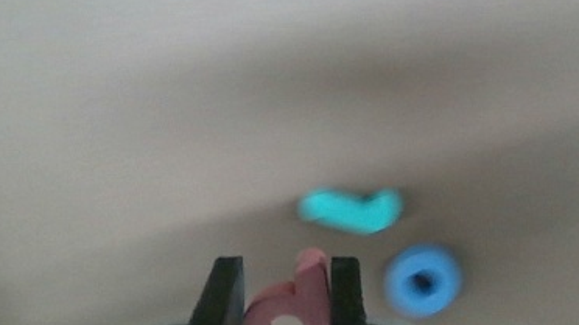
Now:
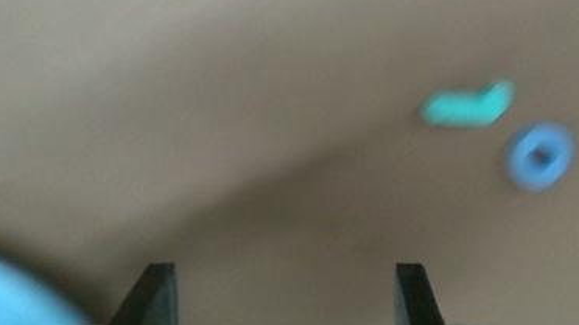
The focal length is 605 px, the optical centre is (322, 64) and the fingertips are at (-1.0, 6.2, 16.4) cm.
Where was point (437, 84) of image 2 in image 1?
[323, 178]
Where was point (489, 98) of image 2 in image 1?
[375, 206]
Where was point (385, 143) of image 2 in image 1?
[253, 227]
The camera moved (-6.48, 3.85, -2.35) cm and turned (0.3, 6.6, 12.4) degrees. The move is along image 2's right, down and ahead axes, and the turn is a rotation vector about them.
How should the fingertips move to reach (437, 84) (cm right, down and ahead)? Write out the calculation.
Same point in image 1: (323, 178)
Lens distortion: small
With the camera's turn undone = (323, 178) rotated by (-0.3, -6.6, -12.4) degrees = (279, 186)
Parallax in x = 279 - 437 = -158 px
Pixels from centre = 279 - 322 = -43 px
Depth = (focal length · move right - pixels from centre · move ahead) / parallax = (605 · (-6.48) - (-43) · (-2.35)) / (-158) = (-3920.4 - 101.05) / (-158) = -4021.45 / (-158) = 25.5 cm
Right of the camera = (x - centre x) · depth / focal length = (437 - 322) · 25.5 / 605 = 4.8 cm
Down from the camera = (y - centre y) · depth / focal length = (84 - 64) · 25.5 / 605 = 0.8 cm
From the fingertips = (right, down, depth) - fingertips = (4.8, 0.8, 25.5) - (-1.0, 6.2, 16.4) = (5.8, -5.4, 9.1) cm
Between the fingers? no
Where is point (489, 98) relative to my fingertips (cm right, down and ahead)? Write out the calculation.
Same point in image 1: (375, 206)
Lens distortion: small
With the camera's turn undone = (375, 206) rotated by (-0.3, -6.6, -12.4) degrees = (335, 201)
Parallax in x = 335 - 489 = -154 px
Pixels from centre = 335 - 322 = 13 px
Depth = (focal length · move right - pixels from centre · move ahead) / parallax = (605 · (-6.48) - 13 · (-2.35)) / (-154) = (-3920.4 - (-30.55)) / (-154) = -3889.85 / (-154) = 25.3 cm
Right of the camera = (x - centre x) · depth / focal length = (489 - 322) · 25.3 / 605 = 7.0 cm
Down from the camera = (y - centre y) · depth / focal length = (98 - 64) · 25.3 / 605 = 1.4 cm
From the fingertips = (right, down, depth) - fingertips = (7.0, 1.4, 25.3) - (-1.0, 6.2, 16.4) = (8.0, -4.8, 8.9) cm
Between the fingers? no
